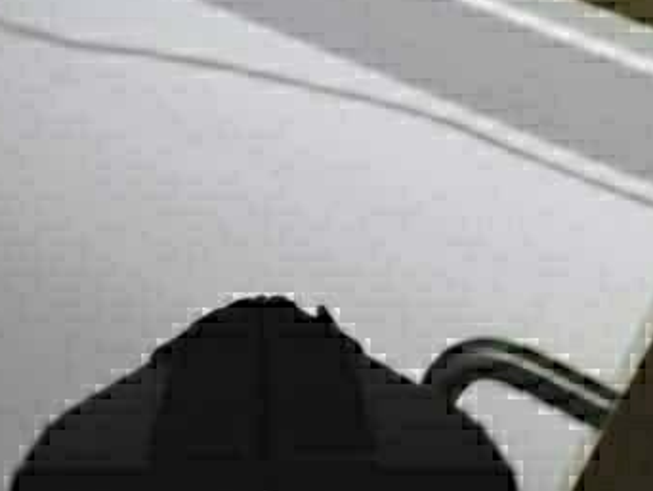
- So how far away from us is the spot at pixel (442, 94) in this picture?
- 0.959 m
- How far into the scene is the spot at pixel (440, 237), counting from the camera?
- 0.914 m
- distance camera the spot at pixel (62, 134)
- 0.919 m
- distance from camera to the spot at pixel (289, 128)?
- 0.970 m
- Please report the distance between the lens and the spot at pixel (77, 293).
- 0.812 m
- Depth reading at the spot at pixel (510, 73)?
- 0.929 m
- Depth of the spot at pixel (37, 407) from the viewer?
- 0.742 m
